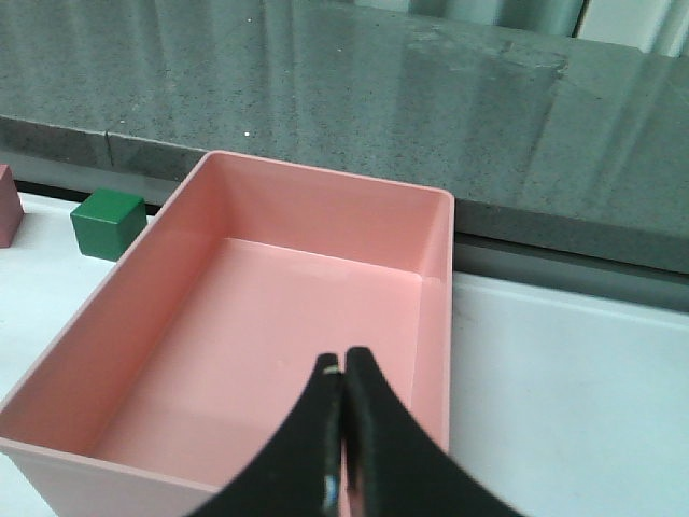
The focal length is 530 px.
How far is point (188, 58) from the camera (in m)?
0.703
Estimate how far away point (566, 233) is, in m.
0.511
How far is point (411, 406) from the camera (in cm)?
42.0
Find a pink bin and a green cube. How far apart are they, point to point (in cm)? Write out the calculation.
Pink bin: pixel (271, 264), depth ~ 53.8 cm
Green cube: pixel (109, 220), depth ~ 49.9 cm
Offset across the image ~ 15.3 cm
Depth offset = 53.8 - 49.9 = 3.9 cm
Distance = sqrt(offset across the image**2 + depth offset**2) = sqrt(15.3**2 + 3.9**2) = 15.8 cm
